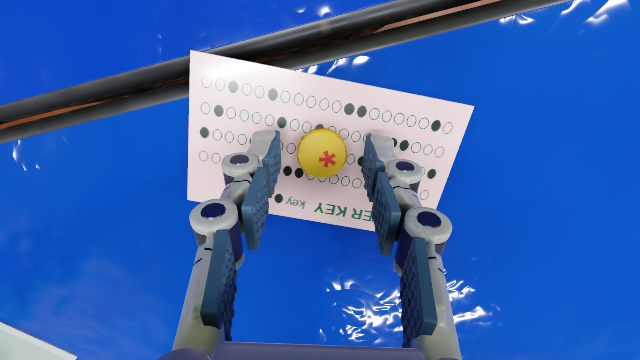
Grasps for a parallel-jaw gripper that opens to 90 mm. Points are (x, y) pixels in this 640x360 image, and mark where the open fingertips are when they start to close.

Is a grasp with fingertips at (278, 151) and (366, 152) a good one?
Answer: Yes

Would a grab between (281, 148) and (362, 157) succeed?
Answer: Yes

